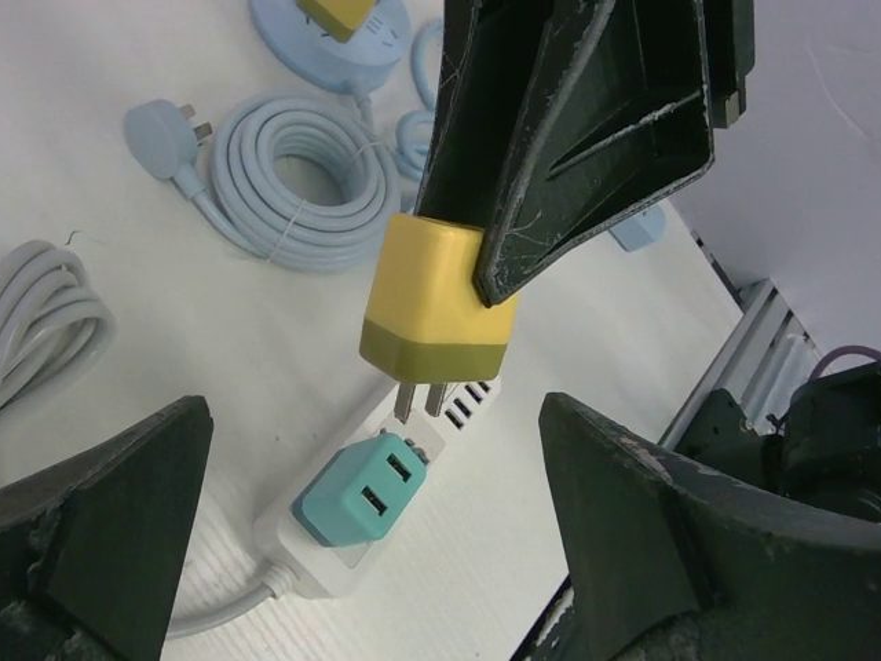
In this shot, which object is closer to the gripper's fingertips, the yellow plug near (435, 336) or the white power strip? -> The yellow plug.
Given a maximum fingertip travel of 2 inches, is the teal plug near (350, 503) out of reach of the gripper? -> Yes.
